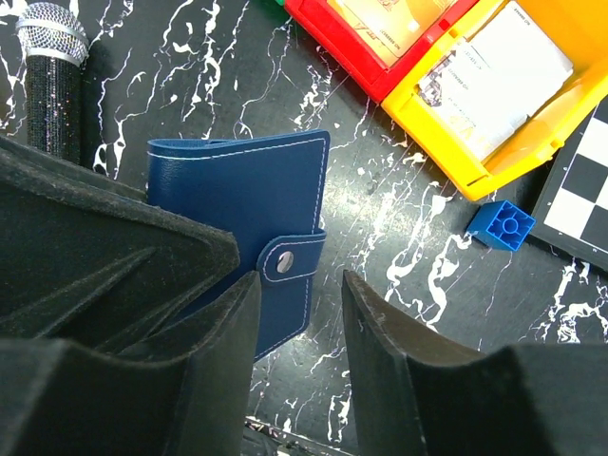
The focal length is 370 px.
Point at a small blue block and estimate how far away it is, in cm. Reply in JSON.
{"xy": [501, 225], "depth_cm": 31.7}
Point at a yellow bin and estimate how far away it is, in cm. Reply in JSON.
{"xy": [575, 24], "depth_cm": 32.4}
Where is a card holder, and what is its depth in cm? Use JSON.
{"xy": [254, 189], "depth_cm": 13.1}
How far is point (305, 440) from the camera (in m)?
0.354
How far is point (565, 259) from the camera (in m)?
0.358
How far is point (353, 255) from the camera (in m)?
0.353
